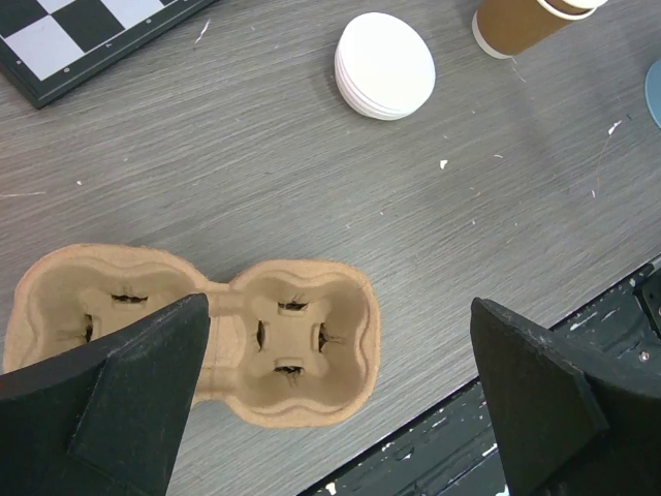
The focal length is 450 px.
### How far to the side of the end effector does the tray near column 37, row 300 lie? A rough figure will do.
I'd say 165mm left.

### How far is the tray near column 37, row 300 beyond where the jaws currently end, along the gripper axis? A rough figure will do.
Around 51mm to go.

